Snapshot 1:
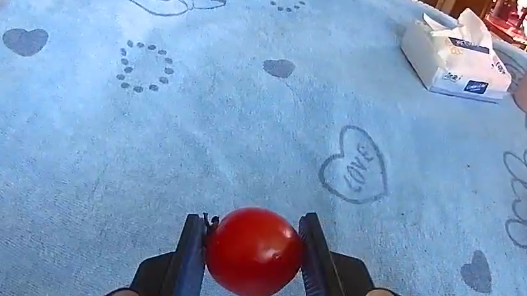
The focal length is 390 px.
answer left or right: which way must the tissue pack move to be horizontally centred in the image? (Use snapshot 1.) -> Left.
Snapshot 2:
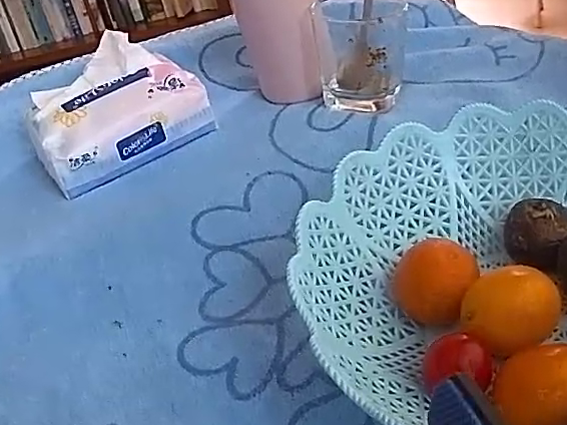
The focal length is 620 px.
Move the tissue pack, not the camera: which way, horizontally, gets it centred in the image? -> Right.
